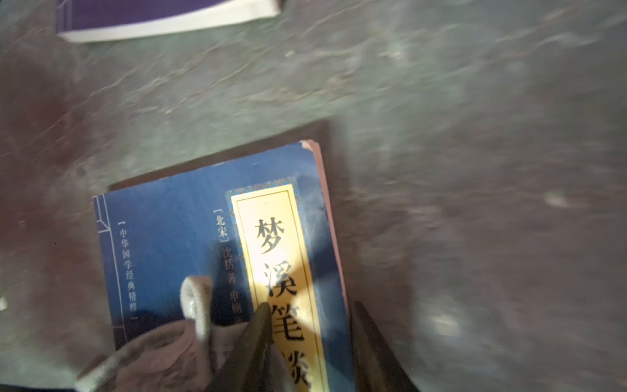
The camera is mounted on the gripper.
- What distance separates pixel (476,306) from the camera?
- about 9 centimeters
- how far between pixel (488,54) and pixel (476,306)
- about 9 centimeters
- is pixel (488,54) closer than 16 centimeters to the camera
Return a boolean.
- true
